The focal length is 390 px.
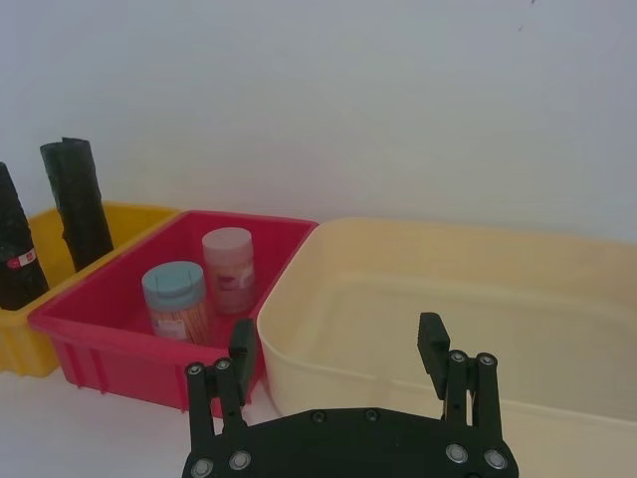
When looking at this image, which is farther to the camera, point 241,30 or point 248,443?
point 241,30

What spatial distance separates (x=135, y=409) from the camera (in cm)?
30.8

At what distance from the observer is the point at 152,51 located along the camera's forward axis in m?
0.496

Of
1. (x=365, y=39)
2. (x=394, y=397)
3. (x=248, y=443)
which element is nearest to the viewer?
(x=248, y=443)

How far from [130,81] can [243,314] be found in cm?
35.4

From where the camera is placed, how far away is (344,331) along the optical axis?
1.291ft

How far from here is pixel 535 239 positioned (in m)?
0.426

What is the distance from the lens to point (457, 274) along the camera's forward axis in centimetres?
45.2

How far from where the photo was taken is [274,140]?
0.511 metres

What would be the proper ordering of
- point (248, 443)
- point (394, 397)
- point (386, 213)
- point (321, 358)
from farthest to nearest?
point (386, 213), point (321, 358), point (394, 397), point (248, 443)

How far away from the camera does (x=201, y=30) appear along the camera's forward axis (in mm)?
473

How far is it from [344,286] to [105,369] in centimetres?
25.4

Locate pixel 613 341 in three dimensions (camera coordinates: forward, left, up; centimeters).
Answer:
(38.1, -28.9, -10.0)

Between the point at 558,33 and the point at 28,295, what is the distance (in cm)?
57.6

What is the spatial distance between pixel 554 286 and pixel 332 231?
256 millimetres

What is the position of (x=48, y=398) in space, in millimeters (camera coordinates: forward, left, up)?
(315, 222, -130)

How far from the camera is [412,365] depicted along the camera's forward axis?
355 millimetres

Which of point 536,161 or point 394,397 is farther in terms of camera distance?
point 536,161

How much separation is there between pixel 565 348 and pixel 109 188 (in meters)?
0.624

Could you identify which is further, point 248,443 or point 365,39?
point 365,39

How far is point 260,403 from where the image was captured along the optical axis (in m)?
0.313

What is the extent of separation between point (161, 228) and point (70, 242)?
0.108 metres

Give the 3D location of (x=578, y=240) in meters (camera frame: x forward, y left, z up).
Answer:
(0.418, -0.279, -0.001)
